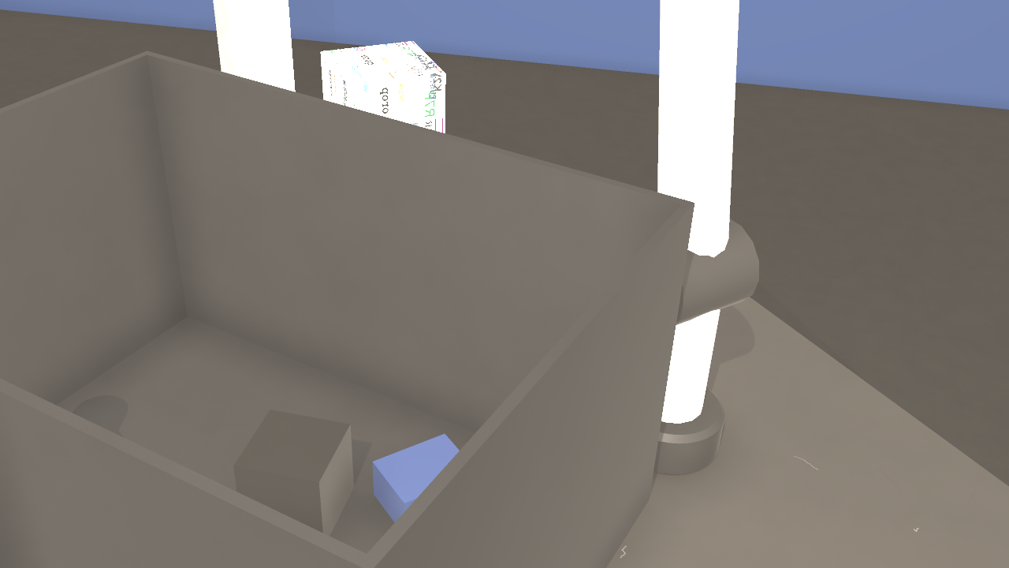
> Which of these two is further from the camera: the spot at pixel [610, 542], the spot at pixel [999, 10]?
spot at pixel [999, 10]
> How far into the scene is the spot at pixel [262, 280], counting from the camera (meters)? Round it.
0.8
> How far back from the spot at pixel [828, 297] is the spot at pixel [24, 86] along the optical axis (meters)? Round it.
0.9
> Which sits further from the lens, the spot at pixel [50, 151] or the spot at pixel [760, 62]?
spot at pixel [760, 62]
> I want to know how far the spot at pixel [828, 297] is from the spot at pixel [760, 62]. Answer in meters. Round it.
1.3
